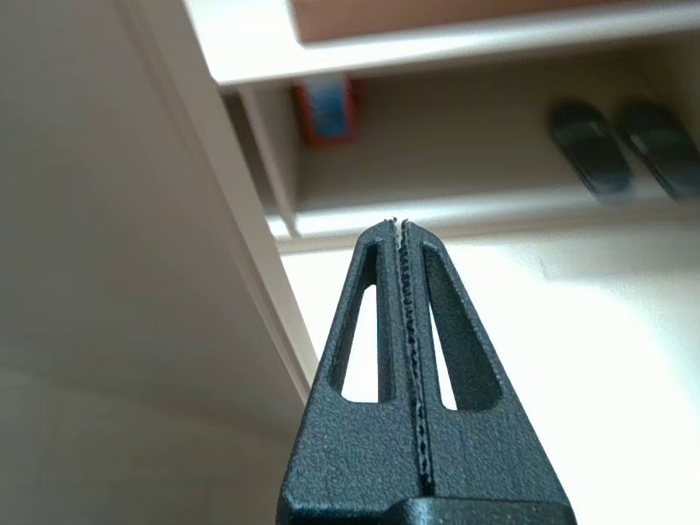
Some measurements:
In this picture, how far from the camera is the spot at pixel 472,269? 106.8 cm
Check whether the distance from the camera to the spot at pixel 642,122 is below 70 cm. True or false? False
How far off is the spot at pixel 549,146 from whoever took this picture? 114.1 cm
distance the spot at pixel 4,216 and the spot at pixel 472,269 78.3 cm
distance from camera to the spot at pixel 27,369? 102.7 cm
How far does the camera sit from the spot at pixel 515,148? 115.3 cm
What distance separates the spot at pixel 73,284 from the camera? 66.1 cm
How far does the camera sit from the spot at pixel 4,216? 57.6 cm
